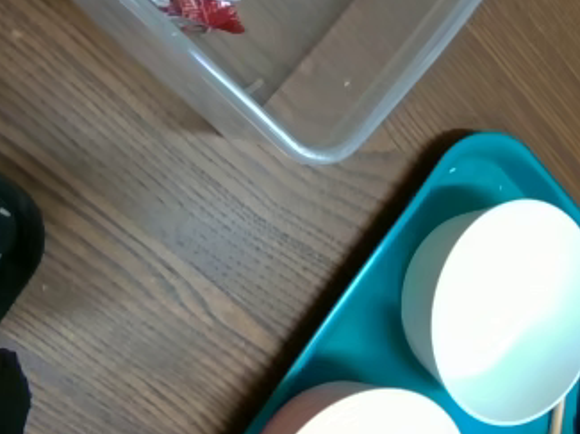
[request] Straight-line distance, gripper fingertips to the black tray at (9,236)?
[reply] About 19.0 cm
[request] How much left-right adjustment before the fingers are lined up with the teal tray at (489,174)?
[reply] Right: 11.3 cm
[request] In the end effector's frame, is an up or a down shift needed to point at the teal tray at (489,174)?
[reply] Down
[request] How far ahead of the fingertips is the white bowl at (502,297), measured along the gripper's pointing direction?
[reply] About 20.6 cm
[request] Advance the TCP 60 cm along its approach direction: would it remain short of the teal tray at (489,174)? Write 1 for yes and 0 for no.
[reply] 0
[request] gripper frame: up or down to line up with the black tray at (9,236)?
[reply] Down
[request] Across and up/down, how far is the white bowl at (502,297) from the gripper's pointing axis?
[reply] Right: 11.8 cm, down: 14.3 cm
